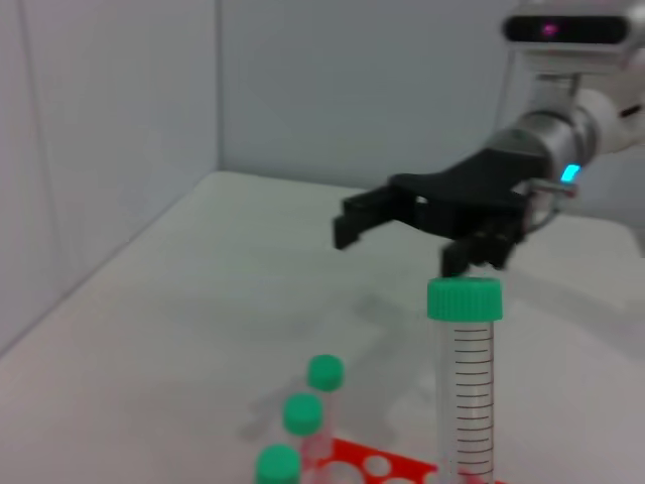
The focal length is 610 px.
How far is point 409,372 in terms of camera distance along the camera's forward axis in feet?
1.727

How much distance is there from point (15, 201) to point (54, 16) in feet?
0.497

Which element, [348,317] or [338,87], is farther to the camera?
[338,87]

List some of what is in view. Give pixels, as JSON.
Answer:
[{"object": "held test tube", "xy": [466, 394]}]

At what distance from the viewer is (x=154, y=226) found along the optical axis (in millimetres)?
730

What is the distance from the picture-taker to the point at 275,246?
70.9 centimetres

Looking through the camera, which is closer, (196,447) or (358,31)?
(196,447)

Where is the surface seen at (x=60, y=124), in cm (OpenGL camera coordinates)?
(-21.8, 10.3, -53.0)

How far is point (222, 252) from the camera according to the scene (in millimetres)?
686

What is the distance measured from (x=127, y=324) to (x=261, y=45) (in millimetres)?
439

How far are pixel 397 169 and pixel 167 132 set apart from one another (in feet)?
1.054

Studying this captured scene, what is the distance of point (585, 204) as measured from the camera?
85.2 centimetres

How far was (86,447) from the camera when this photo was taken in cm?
43.2

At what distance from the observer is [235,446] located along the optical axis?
1.451 feet

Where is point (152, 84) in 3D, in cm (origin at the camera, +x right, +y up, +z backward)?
(-17.8, 17.5, -67.6)

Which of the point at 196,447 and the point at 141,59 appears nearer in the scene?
the point at 196,447

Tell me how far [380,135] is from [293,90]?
0.134 metres

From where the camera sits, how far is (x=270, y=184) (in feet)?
2.855
